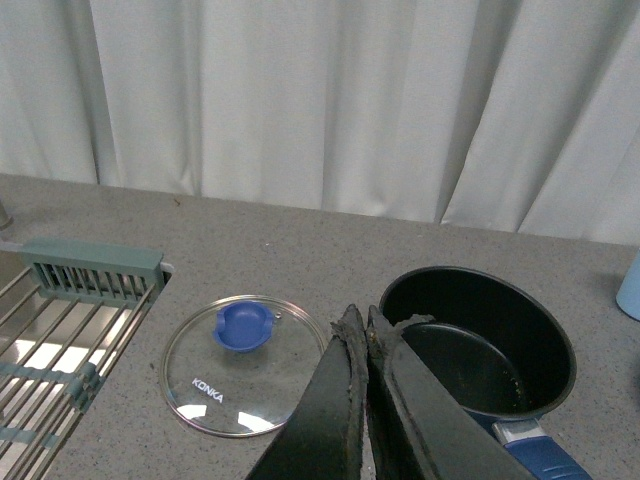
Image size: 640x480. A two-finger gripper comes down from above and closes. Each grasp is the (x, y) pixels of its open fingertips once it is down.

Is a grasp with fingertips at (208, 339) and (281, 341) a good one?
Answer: Yes

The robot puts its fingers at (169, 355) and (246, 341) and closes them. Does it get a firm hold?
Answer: No

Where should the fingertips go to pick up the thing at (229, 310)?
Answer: [[203, 349], [284, 340]]

